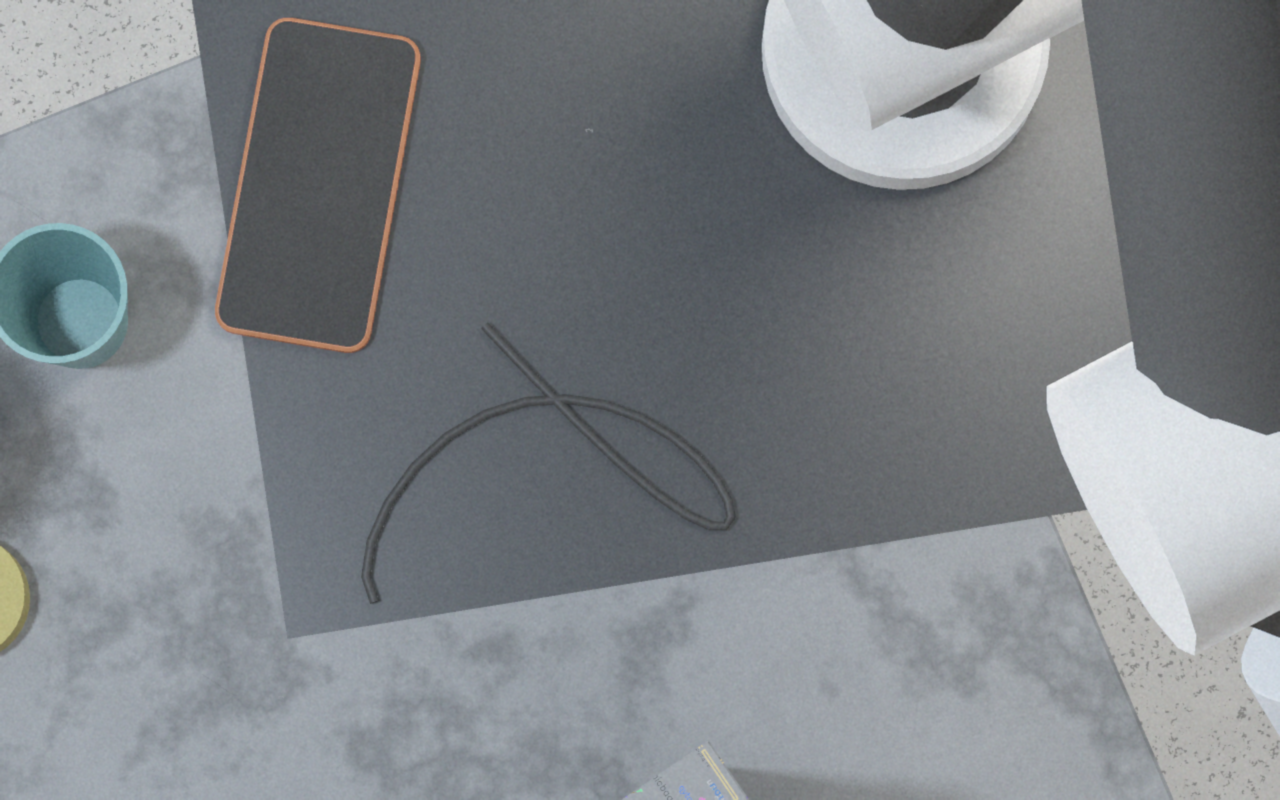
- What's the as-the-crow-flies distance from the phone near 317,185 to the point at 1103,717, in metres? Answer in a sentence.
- From the phone near 317,185 to the point at 1103,717 it is 0.46 m.
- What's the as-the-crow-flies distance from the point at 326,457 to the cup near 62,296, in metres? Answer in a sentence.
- From the point at 326,457 to the cup near 62,296 it is 0.15 m.
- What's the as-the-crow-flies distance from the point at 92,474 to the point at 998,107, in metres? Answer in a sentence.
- From the point at 92,474 to the point at 998,107 it is 0.47 m.
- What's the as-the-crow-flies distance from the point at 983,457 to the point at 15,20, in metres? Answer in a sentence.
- From the point at 983,457 to the point at 15,20 it is 0.97 m.
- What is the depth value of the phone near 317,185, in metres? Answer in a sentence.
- Looking through the camera, the phone near 317,185 is about 1.95 m away.
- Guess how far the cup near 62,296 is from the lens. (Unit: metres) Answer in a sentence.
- The image puts the cup near 62,296 at a depth of 1.94 m.
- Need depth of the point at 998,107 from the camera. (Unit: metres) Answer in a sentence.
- The estimated depth of the point at 998,107 from the camera is 1.93 m.
